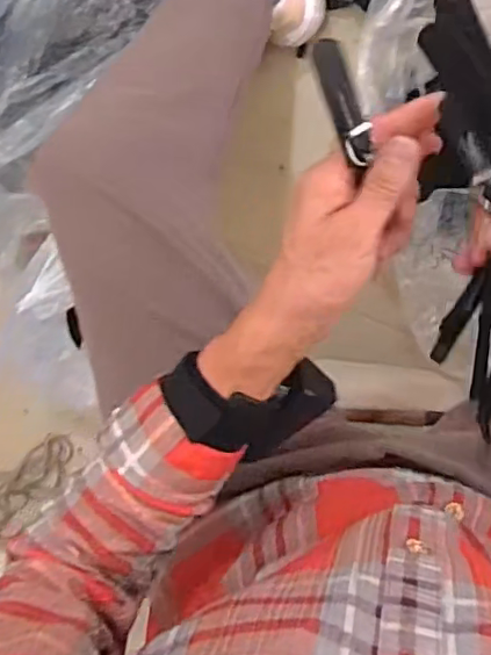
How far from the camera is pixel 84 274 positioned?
501 mm

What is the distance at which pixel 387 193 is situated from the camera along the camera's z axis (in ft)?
1.023

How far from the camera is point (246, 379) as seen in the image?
344mm

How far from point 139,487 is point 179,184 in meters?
0.268

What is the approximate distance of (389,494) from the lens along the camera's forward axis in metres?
0.436

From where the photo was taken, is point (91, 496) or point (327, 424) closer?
point (91, 496)

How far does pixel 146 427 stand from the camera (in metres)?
0.358

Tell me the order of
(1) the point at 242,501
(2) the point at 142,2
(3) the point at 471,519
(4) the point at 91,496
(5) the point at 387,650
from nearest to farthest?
1. (5) the point at 387,650
2. (4) the point at 91,496
3. (3) the point at 471,519
4. (1) the point at 242,501
5. (2) the point at 142,2

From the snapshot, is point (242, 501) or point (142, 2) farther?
point (142, 2)

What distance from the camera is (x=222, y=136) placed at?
0.573 meters

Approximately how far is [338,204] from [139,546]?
208 millimetres

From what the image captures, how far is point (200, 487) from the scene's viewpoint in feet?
1.242

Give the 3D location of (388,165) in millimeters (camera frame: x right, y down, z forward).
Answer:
(69, -78, 308)

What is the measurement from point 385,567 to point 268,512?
0.536 ft

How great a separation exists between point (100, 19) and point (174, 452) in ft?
1.618

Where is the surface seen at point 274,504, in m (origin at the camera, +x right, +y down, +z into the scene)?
(0.021, 0.119, 0.462)

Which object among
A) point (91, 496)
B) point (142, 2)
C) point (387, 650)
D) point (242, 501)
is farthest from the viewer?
point (142, 2)

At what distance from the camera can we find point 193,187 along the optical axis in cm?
54.8

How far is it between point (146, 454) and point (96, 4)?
492 millimetres

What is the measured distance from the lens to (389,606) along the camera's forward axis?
11.02 inches

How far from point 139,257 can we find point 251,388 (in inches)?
8.13

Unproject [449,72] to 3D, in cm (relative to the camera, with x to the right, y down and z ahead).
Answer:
(9.9, -12.3, 30.2)
